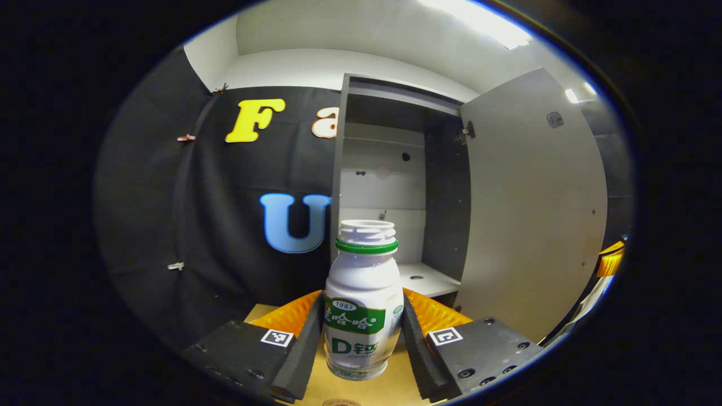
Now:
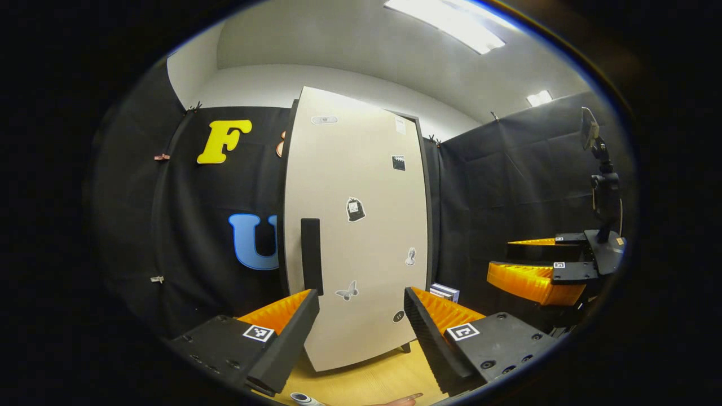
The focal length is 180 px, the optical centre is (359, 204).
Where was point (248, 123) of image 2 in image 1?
[281, 101]
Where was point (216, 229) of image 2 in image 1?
[246, 211]
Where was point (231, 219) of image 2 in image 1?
[263, 199]
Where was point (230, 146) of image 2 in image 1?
[262, 125]
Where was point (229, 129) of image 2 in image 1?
[260, 108]
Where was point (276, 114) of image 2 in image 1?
[310, 93]
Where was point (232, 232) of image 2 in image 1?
[263, 213]
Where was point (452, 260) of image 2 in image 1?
hidden
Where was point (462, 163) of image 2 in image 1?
hidden
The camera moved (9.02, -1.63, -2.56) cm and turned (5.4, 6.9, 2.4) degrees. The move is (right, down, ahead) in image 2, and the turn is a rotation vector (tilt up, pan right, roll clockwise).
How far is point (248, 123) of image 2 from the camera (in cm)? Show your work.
In image 1: (281, 101)
Lens distortion: too large to triangulate
Depth ~ 81.7 cm
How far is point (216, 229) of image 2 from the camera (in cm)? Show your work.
In image 1: (246, 211)
Lens distortion: too large to triangulate
Depth ~ 66.5 cm
